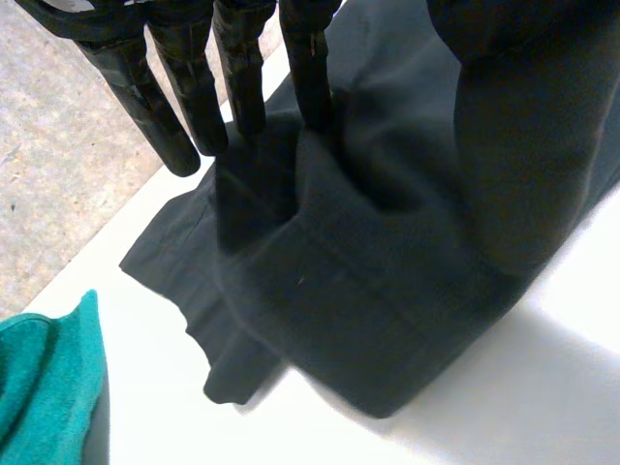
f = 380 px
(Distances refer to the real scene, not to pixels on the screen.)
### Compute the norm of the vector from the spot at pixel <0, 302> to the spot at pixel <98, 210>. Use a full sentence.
The straight-line distance between the spot at pixel <0, 302> and the spot at pixel <98, 210> is 0.178 m.

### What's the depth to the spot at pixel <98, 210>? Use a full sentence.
The estimated depth of the spot at pixel <98, 210> from the camera is 0.559 m.

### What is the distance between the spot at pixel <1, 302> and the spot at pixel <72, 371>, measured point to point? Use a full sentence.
The Euclidean distance from the spot at pixel <1, 302> to the spot at pixel <72, 371> measures 0.335 m.

